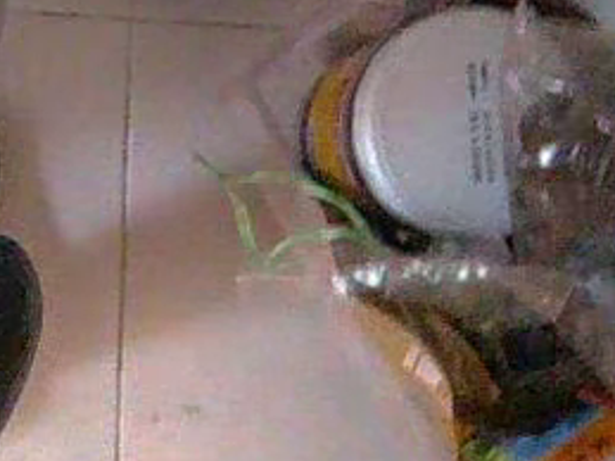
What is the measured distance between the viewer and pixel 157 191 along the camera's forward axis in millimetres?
551

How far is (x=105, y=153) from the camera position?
1.791ft

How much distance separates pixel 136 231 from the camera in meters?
0.549

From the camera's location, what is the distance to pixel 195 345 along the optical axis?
55.0cm

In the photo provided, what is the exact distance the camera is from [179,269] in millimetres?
551

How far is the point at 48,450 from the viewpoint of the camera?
0.531m

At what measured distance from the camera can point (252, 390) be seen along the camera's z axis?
1.818ft

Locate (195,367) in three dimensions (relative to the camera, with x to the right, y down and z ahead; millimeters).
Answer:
(-64, 78, 549)

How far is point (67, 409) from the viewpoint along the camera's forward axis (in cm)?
53.5

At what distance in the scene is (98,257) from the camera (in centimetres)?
54.4
